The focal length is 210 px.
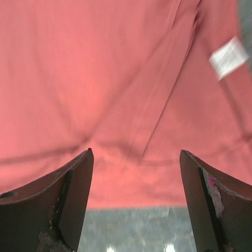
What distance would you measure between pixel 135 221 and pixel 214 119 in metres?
0.181

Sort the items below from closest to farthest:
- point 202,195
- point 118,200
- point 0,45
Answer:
1. point 202,195
2. point 118,200
3. point 0,45

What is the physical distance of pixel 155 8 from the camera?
22.9 cm

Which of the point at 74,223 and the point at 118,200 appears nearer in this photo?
the point at 74,223

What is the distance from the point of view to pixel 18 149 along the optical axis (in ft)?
1.135

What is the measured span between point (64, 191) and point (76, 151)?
8.47 inches

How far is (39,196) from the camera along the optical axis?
7.4 cm

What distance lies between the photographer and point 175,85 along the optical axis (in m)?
0.237

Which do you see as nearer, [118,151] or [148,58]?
[148,58]

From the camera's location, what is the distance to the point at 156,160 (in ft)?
0.862

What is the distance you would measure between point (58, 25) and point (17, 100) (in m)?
0.133

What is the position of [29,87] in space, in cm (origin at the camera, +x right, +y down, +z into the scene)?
(-14.3, -5.7, 31.4)

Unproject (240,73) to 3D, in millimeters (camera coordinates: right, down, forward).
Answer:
(122, -56, 210)

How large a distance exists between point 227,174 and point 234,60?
0.515 ft

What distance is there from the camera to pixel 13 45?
31.0 cm

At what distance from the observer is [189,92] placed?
0.233m

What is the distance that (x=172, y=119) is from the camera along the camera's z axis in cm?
24.5
